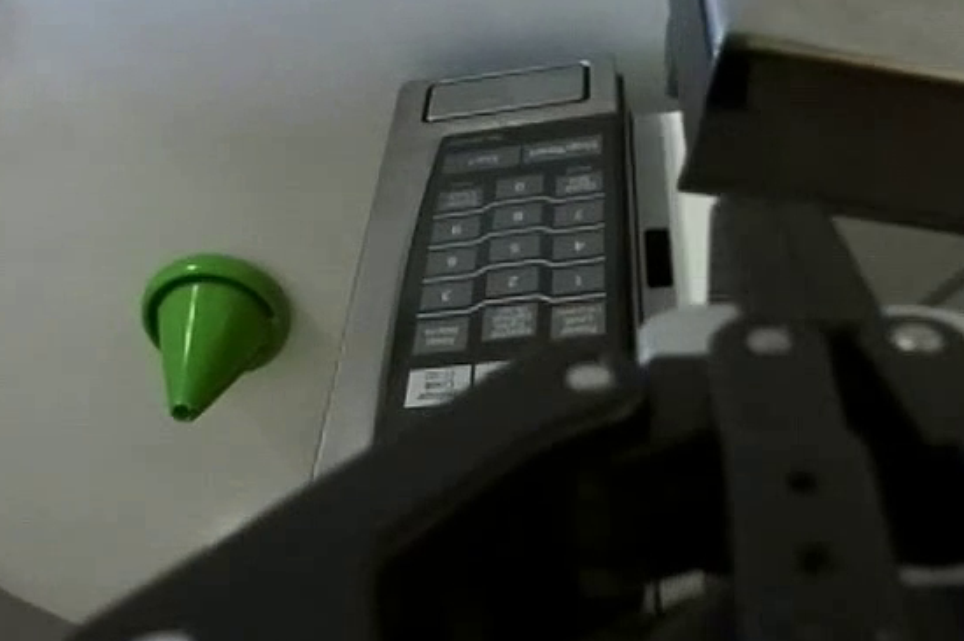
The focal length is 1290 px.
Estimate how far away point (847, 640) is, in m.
0.08
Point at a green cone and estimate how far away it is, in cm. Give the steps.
Location: (214, 303)
Endpoints: (160, 358), (265, 274)
Span in the image = √((265 − 160)² + (358 − 274)²) = 134 px
Actual span ≈ 6.1 cm
Depth = focal length × actual span / span in the image = 1290 × 6.1 / 134 = 58.7 cm
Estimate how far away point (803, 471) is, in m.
0.10
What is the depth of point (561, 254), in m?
0.41
